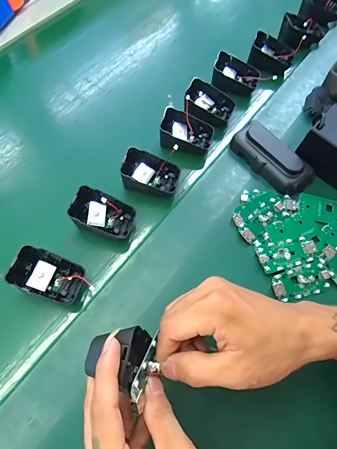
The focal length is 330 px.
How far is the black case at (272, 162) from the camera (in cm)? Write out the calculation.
Endpoints: (238, 131), (305, 188)
Physical size ≈ 11.0 cm
Size in the image = √((305 - 238)² + (188 - 131)²) = 88 px
Distance from the camera = focal length · physical size / size in the image = 330 · 11.0 / 88 = 41.2 cm
